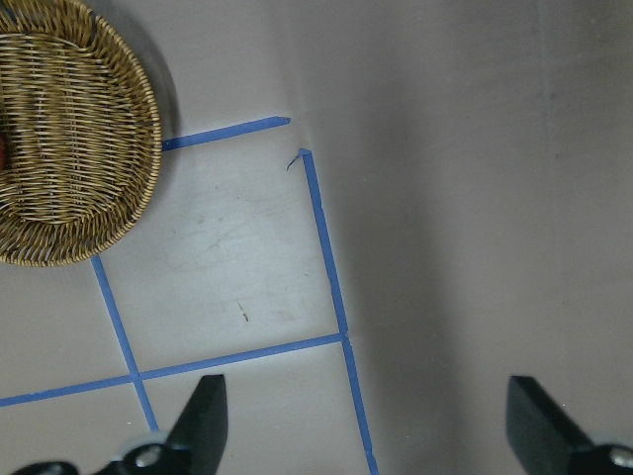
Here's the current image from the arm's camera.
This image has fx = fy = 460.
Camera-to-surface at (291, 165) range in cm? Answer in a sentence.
I'd estimate 45.7 cm.
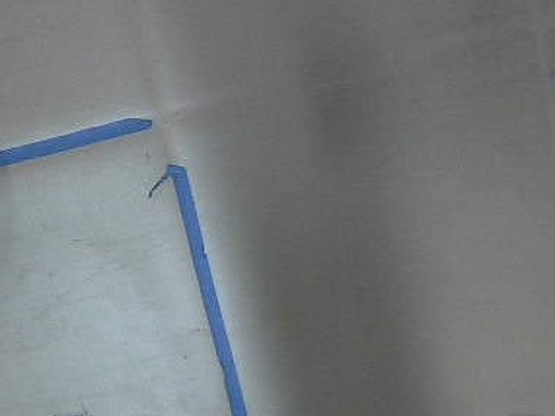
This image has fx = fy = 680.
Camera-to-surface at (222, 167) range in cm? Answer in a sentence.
I'd estimate 43.9 cm.
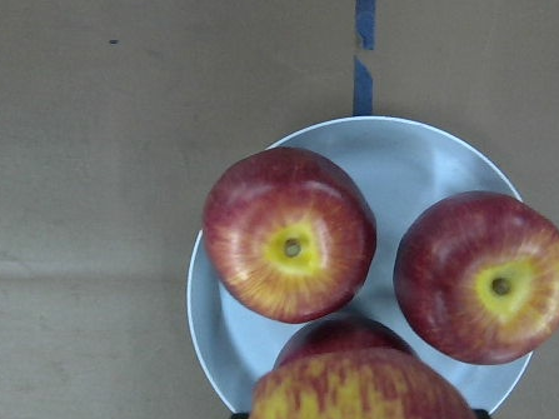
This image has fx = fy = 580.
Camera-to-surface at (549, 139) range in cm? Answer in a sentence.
I'd estimate 29.7 cm.
